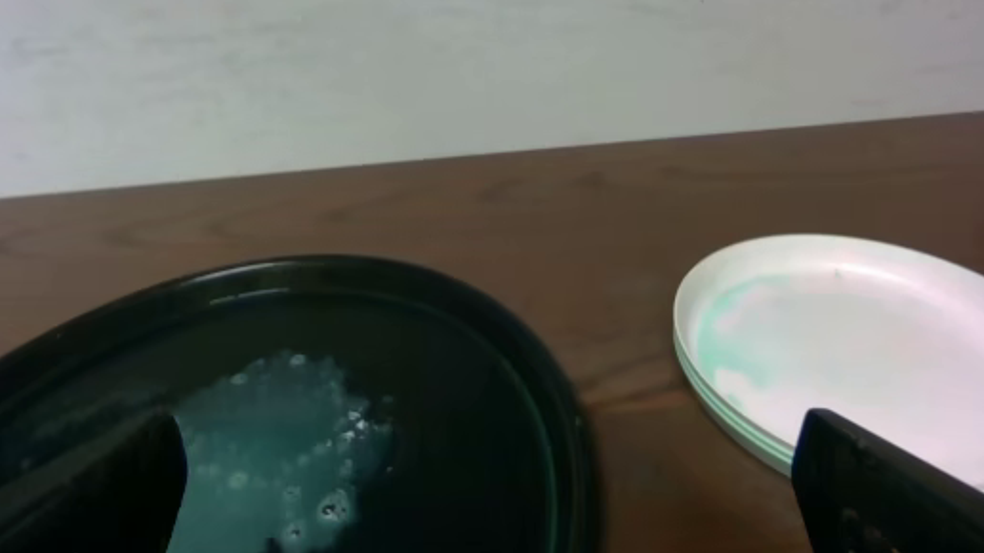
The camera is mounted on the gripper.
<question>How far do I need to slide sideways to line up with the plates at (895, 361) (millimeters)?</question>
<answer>Right: 215 millimeters.</answer>
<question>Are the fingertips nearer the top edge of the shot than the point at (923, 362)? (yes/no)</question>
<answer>No.</answer>
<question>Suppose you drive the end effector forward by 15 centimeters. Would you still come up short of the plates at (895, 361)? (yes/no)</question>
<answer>Yes.</answer>
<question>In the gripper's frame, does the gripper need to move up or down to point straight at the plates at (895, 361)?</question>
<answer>Down.</answer>
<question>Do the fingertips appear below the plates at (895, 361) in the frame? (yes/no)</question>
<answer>Yes.</answer>
